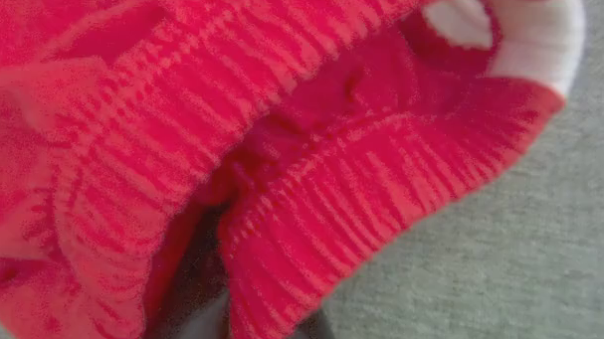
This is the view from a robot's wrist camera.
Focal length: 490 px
<question>What is the depth value of the spot at (601, 175)? (Unit: centimeters) Answer in JSON.</question>
<answer>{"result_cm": 9.9}</answer>
<question>Can you measure the spot at (568, 224) to the spot at (586, 196)? (Unit: centimeters) Answer in JSON.</question>
<answer>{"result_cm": 0.6}</answer>
<question>What distance is there between the spot at (596, 92) and the spot at (552, 146)? (Unit: centimeters) Answer in JSON.</question>
<answer>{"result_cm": 1.3}</answer>
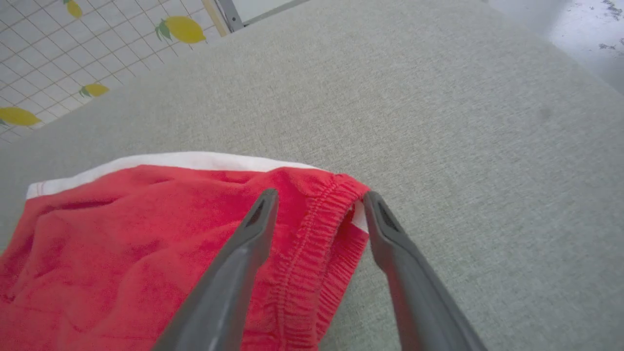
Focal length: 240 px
<question>What is the depth value of the spot at (69, 226)? (Unit: centimeters) Answer in JSON.</question>
<answer>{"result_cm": 14.9}</answer>
<question>Can you measure the red shorts at (121, 234) to the spot at (448, 134)? (Unit: centimeters) Answer in JSON.</question>
<answer>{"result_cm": 21.9}</answer>
<question>What distance is there between the spot at (483, 327) and the spot at (106, 222)? (Unit: centimeters) Answer in JSON.</question>
<answer>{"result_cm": 21.6}</answer>
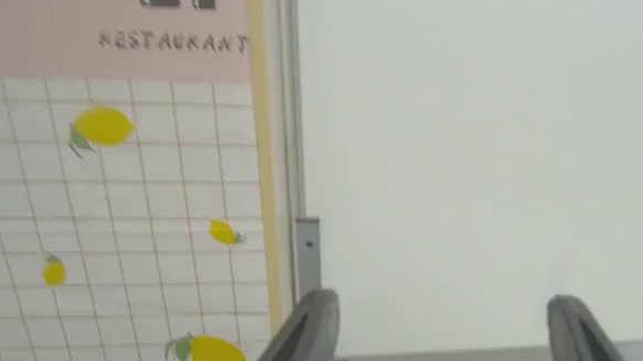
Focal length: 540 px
<question>What is the depth value of the white panel at (599, 120)? (Unit: centimeters) Answer in JSON.</question>
<answer>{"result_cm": 91.1}</answer>
<question>Can you measure the spot at (466, 177) to the white panel at (599, 120)? (Unit: centimeters) Answer in JSON.</question>
<answer>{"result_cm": 25.4}</answer>
<question>What distance is there between the spot at (57, 103) and the spot at (128, 196)? (Unit: centimeters) Answer in JSON.</question>
<answer>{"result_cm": 13.8}</answer>
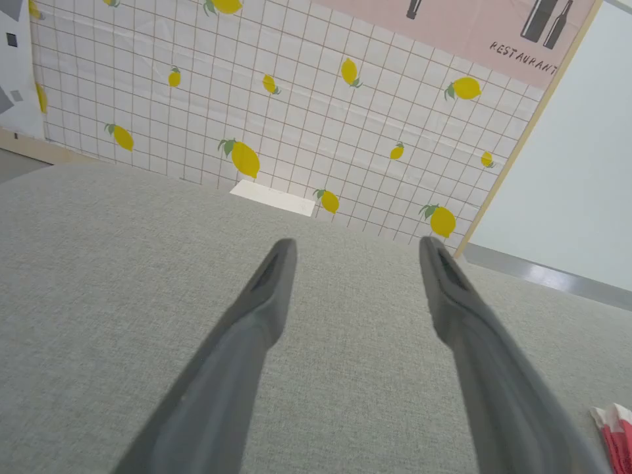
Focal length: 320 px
<question>What is the depth value of the spot at (77, 330)? (Unit: centimeters) Answer in JSON.</question>
<answer>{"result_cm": 21.6}</answer>
<question>Can you measure the lemon-patterned wall at (254, 99) to the spot at (545, 143)? (Unit: centimeters) Answer in JSON.</question>
<answer>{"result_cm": 88.5}</answer>
<question>What distance is there between the spot at (596, 291) and the spot at (404, 432)? (Unit: centimeters) Answer in JSON.</question>
<answer>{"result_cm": 145.1}</answer>
